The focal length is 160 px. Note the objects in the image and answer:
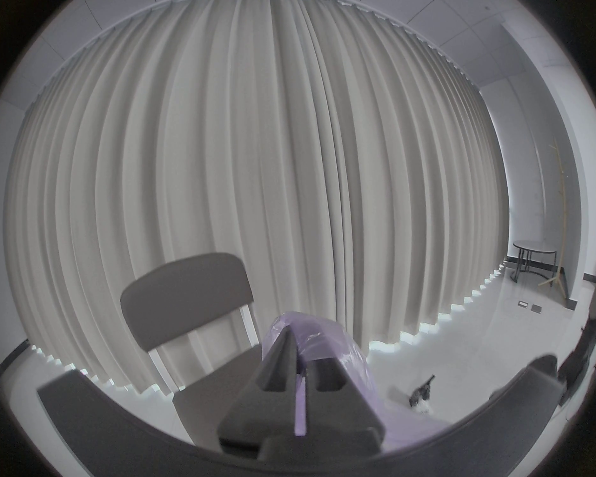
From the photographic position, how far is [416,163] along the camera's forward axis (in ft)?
2.37

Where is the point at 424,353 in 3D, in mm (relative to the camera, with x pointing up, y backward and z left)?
(-733, -757, -815)

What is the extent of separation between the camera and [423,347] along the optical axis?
80.3 cm

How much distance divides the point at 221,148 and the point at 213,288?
1.578 ft

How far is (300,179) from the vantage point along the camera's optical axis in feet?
2.04

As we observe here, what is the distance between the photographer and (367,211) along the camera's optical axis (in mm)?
673

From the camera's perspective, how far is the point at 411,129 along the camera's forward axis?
688mm

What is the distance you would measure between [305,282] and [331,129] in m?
0.63

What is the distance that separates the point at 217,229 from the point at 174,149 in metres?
0.34

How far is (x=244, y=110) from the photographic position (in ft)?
1.75

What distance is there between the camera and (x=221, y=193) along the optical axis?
53.7 centimetres

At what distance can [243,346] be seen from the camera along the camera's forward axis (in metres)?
0.60

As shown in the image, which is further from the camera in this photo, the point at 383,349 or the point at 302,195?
the point at 383,349

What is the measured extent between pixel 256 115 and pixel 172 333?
795mm

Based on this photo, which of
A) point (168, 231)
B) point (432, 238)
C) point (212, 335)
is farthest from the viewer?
point (432, 238)

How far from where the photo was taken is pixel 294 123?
0.59m

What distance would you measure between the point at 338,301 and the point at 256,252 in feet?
1.29

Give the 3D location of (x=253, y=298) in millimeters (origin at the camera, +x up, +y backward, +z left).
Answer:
(-230, -599, 169)

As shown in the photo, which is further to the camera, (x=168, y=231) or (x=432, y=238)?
(x=432, y=238)

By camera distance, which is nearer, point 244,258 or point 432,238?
point 244,258

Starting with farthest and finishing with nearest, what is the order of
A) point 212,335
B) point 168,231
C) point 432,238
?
point 432,238 → point 212,335 → point 168,231

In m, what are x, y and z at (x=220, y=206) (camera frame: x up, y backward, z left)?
(0.115, -0.549, 0.277)

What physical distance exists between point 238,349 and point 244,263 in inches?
17.60
